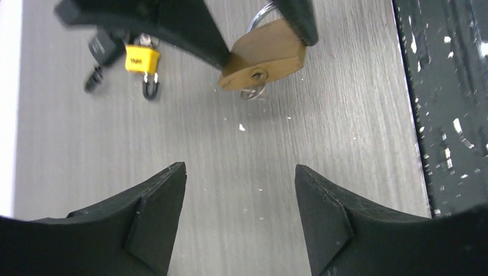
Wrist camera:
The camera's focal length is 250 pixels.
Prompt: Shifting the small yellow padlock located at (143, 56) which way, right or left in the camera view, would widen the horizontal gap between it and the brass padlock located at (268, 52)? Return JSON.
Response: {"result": "left"}

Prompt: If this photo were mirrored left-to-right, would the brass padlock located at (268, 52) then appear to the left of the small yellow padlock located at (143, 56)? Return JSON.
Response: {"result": "yes"}

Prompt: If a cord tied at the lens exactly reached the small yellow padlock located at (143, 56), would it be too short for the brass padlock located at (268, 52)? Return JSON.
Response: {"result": "no"}

